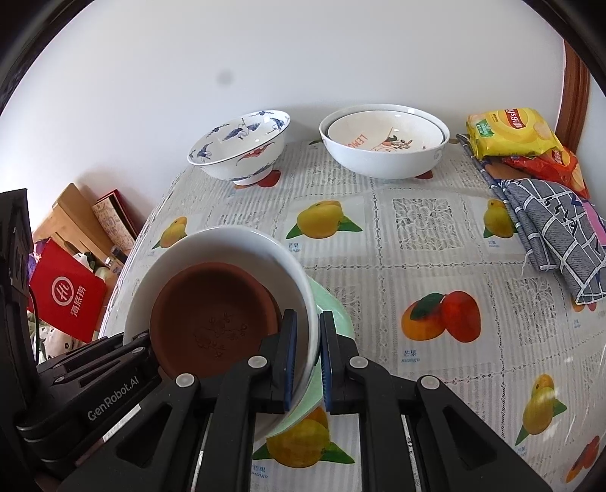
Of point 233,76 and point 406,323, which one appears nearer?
point 406,323

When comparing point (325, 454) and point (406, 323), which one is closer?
point (325, 454)

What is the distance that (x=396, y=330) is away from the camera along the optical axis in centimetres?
19.5

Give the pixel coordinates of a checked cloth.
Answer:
[557, 235]

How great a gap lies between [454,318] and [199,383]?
21.5 cm

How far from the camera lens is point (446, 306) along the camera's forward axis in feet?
0.639

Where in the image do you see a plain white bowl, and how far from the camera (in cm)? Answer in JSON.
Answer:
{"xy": [227, 242], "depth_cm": 13.5}

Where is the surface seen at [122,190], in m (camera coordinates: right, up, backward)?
(-0.587, 0.214, -0.543)

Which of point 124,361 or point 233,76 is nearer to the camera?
point 124,361

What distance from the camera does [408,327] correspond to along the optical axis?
19.4 centimetres

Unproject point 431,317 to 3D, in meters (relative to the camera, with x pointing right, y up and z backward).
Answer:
(0.117, -0.055, -0.193)

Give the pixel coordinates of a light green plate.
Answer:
(333, 307)

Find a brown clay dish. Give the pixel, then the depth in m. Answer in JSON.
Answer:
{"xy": [212, 318], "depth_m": 0.124}

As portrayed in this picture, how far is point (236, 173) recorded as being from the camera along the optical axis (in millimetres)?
315

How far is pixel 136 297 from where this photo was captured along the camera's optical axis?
0.120 m

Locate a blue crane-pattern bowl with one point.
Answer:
[242,148]

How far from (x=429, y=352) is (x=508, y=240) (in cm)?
18.7

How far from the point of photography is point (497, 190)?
0.254 m

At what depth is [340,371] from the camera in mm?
74

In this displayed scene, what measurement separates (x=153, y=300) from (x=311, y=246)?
0.180 metres

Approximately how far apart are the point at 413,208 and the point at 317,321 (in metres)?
0.231

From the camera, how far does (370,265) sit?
0.784 ft
